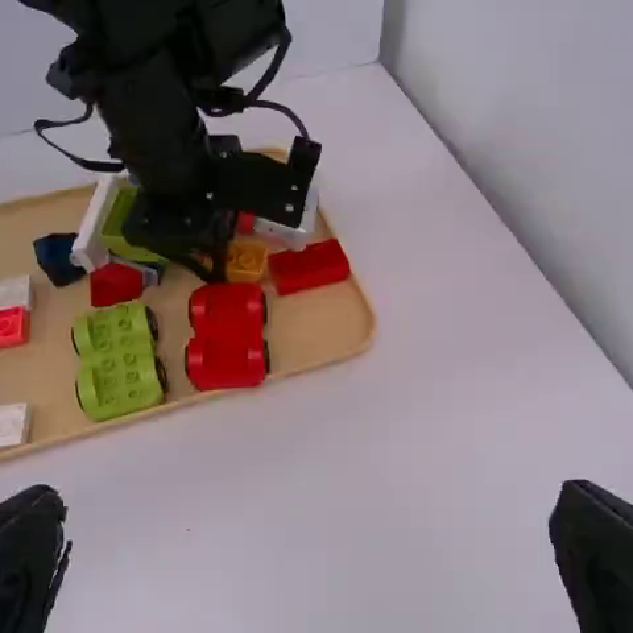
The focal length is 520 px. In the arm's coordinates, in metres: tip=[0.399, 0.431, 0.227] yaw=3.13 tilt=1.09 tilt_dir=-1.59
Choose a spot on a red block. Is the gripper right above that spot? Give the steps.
Red block: at (5, 329)
Where the gripper would land: below the image
Error right in the image: about -0.243 m
Error up in the image: about 0.213 m
Image right, in the arm's axes = (cos(yaw), sin(yaw)) = (cos(3.13), sin(3.13)) = (-1.000, 0.012)
Image up, in the arm's axes = (-sin(yaw), cos(yaw)) = (-0.012, -1.000)
Move = error right * image right + error up * image up = -0.243 * (-1.000, 0.012) + 0.213 * (-0.012, -1.000) = (0.240, -0.216) m
New position = tip + move = (0.399, 0.431) + (0.240, -0.216) = (0.639, 0.215) m
Distance to move = sqrt(0.240^2 + (-0.216)^2) = 0.323 m
Lined up (within 0.02 m)? 0.323 >= 0.02, so no
